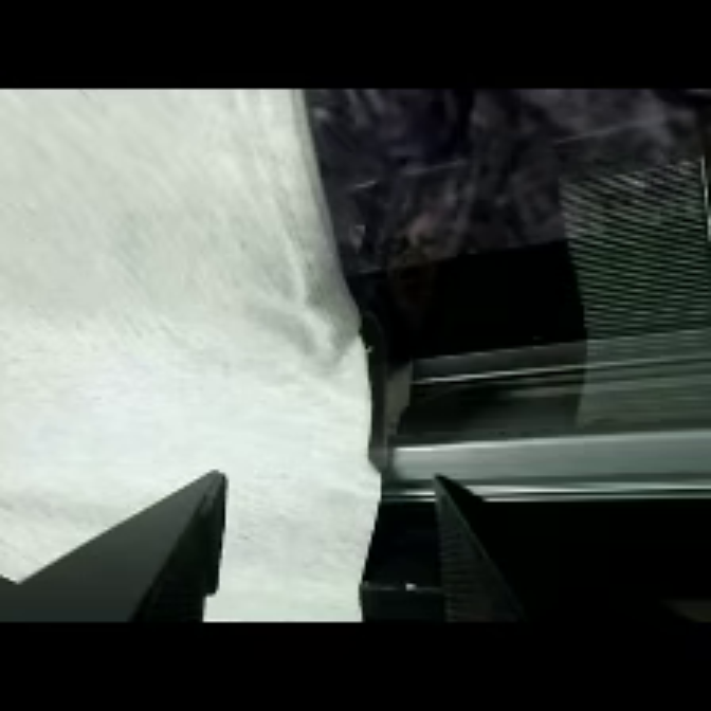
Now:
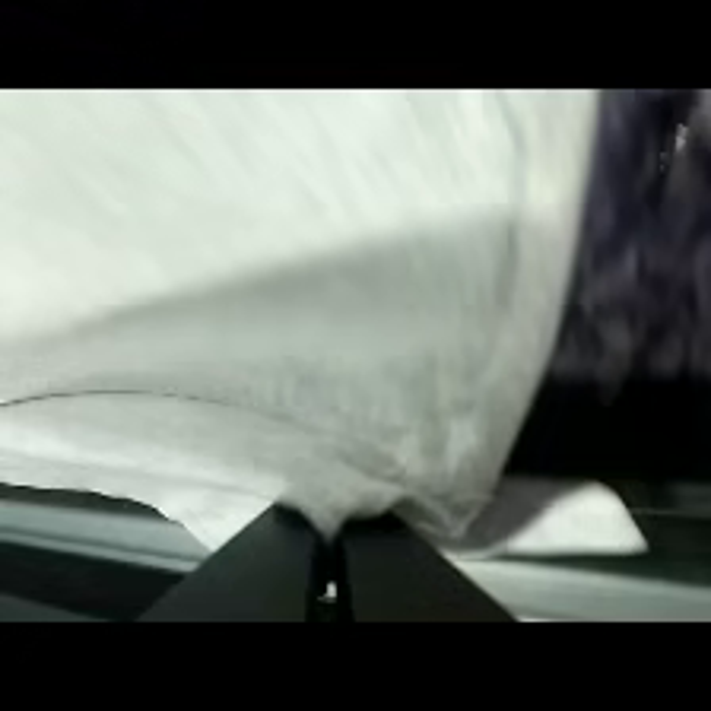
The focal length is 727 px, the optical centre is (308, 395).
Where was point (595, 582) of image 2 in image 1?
[433, 452]
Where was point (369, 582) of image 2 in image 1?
on the gripper
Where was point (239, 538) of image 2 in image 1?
on the gripper
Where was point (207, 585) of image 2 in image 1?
on the gripper
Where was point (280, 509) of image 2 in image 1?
on the gripper
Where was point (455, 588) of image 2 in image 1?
on the gripper
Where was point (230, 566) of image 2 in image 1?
on the gripper
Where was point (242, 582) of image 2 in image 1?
on the gripper
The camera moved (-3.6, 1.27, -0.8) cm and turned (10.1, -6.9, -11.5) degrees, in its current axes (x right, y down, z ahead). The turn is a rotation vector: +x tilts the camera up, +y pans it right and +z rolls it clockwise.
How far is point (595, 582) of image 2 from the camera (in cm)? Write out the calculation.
Same point in image 1: (433, 452)
Lens distortion: small
Without the rotation = (433, 452) rotated by (-10.1, 6.9, 11.5) degrees = (503, 622)
Parallax in x = 503 − 595 = -92 px
Pixels from centre = 503 − 308 = 195 px
Depth = (focal length × move right − pixels from centre × move ahead) / parallax = (727 × (-3.6) − 195 × (-0.8)) / (-92) = (-2617.2 − (-156)) / (-92) = -2461.2 / (-92) = 26.8 cm
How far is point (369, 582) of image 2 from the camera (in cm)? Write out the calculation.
Same point in image 1: it moves with the camera, so can't triangulate
Depth ≈ 13.3 cm
